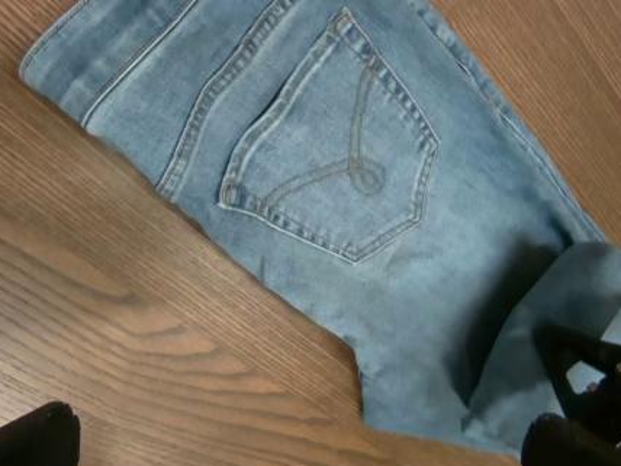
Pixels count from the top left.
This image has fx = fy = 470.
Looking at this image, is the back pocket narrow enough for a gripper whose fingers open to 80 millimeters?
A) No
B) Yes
A) No
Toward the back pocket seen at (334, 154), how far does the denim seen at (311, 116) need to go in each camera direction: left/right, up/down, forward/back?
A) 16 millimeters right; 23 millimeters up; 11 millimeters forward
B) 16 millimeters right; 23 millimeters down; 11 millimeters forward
B) 16 millimeters right; 23 millimeters down; 11 millimeters forward
